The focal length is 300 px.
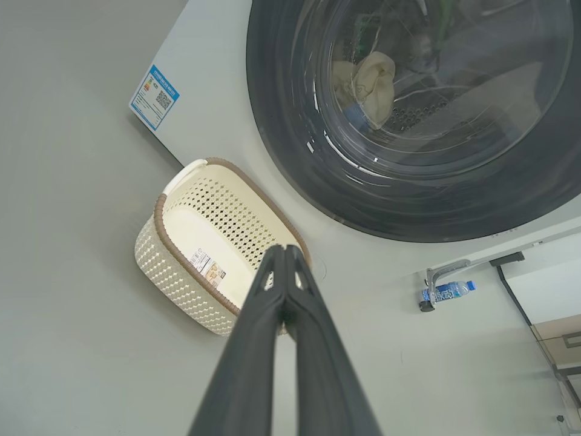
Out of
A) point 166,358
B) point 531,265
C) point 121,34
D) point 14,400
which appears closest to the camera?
point 14,400

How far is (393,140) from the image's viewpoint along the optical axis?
48.6 cm

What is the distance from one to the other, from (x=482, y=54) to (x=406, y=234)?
26.7cm

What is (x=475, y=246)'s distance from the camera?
18.95 inches

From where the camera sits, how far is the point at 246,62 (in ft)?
1.35

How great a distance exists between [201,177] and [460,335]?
5.062 feet

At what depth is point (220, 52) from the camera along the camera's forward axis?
440 millimetres

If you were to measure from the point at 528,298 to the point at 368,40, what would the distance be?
12.346ft

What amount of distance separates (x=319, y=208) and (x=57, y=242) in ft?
1.30

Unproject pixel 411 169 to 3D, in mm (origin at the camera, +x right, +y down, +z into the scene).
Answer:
(190, -76, 463)

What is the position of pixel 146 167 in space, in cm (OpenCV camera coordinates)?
(-28.1, -9.8, 56.1)

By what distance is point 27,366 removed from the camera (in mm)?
327

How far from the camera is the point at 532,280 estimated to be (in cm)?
298.2

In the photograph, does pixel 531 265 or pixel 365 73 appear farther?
pixel 531 265

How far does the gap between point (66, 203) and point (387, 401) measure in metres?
0.89

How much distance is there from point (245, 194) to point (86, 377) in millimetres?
360

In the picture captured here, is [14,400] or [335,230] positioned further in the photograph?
[335,230]

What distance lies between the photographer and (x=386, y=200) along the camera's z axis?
1.515 ft

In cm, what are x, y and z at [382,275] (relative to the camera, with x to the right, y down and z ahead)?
(18.0, 11.3, 57.9)

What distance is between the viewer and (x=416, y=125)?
1.543 feet

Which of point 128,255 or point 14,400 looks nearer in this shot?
point 14,400

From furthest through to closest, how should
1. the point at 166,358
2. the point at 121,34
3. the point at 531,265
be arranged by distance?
1. the point at 531,265
2. the point at 121,34
3. the point at 166,358

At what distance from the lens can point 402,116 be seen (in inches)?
18.96
